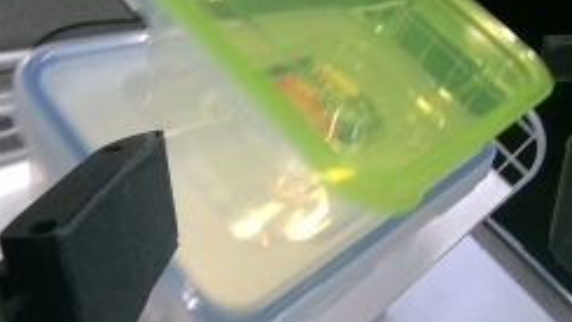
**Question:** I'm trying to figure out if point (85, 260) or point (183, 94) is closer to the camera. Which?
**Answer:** It's point (85, 260).

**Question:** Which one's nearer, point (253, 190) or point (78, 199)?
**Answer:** Point (78, 199), it seems.

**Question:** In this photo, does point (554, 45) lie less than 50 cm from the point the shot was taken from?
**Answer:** yes

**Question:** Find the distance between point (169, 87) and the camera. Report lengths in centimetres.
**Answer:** Roughly 19.7 cm from the viewpoint.

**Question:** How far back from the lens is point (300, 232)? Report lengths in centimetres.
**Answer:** Roughly 17.8 cm from the viewpoint.

